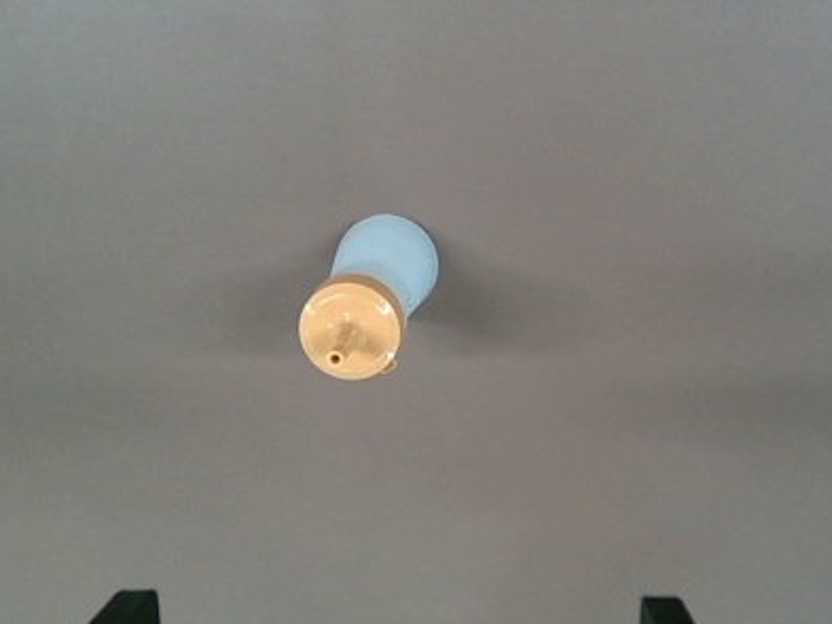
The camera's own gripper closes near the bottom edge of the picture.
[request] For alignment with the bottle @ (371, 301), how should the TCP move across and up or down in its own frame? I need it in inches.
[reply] left 1.2 inches, then up 1.5 inches
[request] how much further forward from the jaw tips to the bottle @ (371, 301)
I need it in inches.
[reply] 10.1 inches
